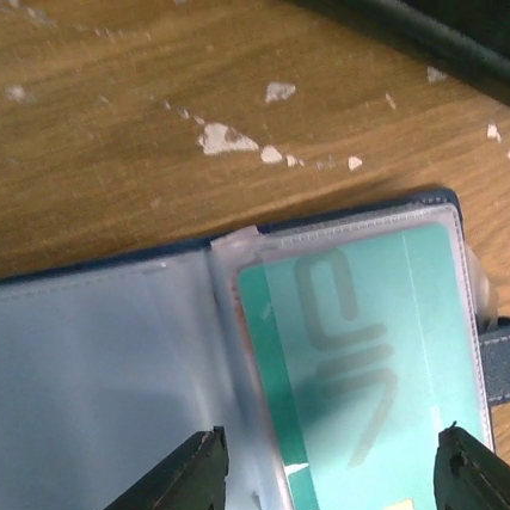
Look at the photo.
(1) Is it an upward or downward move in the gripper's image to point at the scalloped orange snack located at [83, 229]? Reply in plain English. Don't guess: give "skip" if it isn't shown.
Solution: skip
